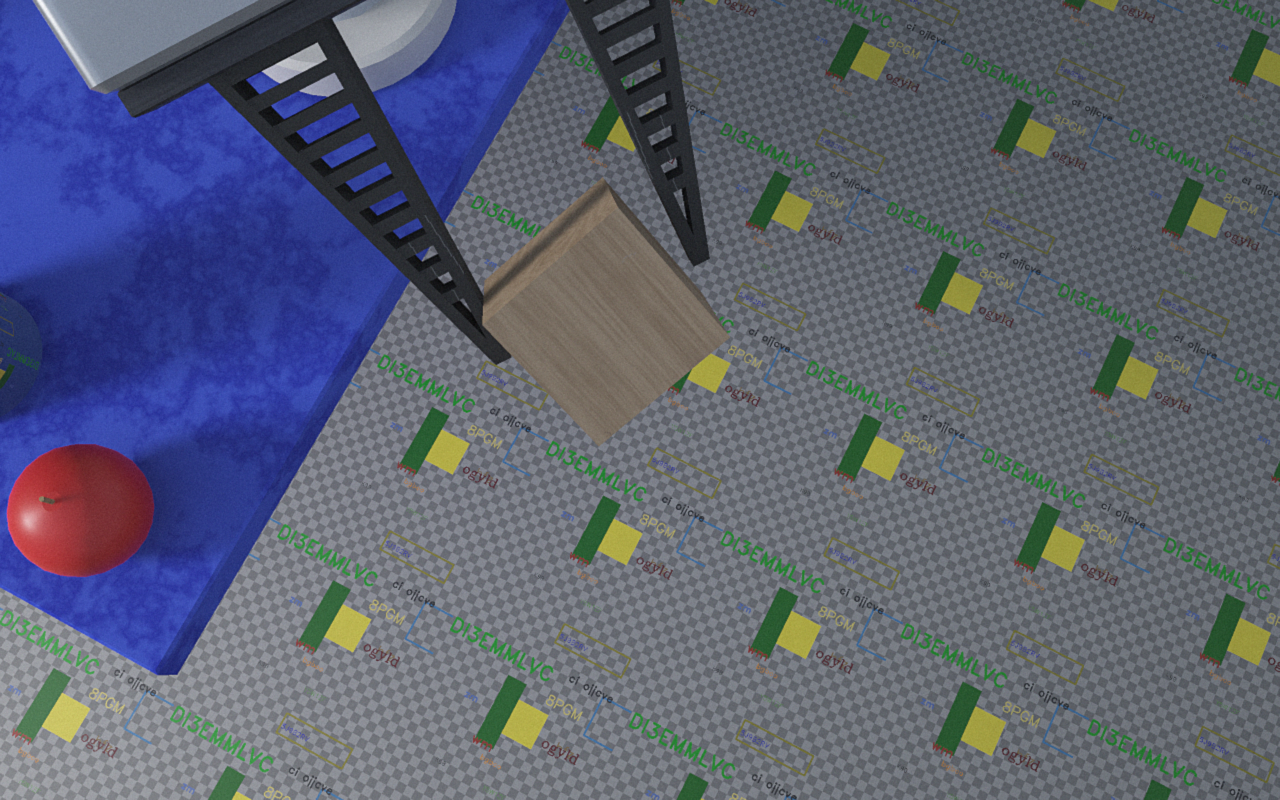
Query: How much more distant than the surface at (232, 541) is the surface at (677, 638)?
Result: Approximately 630 millimetres.
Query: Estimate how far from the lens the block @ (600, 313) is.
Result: It's 252 millimetres away.
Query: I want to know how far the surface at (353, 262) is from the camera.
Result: Depth: 645 millimetres.
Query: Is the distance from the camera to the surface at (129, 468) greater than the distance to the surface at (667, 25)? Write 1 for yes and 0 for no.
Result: 1
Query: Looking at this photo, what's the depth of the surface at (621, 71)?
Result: Roughly 248 millimetres from the viewpoint.
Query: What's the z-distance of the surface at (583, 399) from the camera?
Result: Around 259 millimetres.
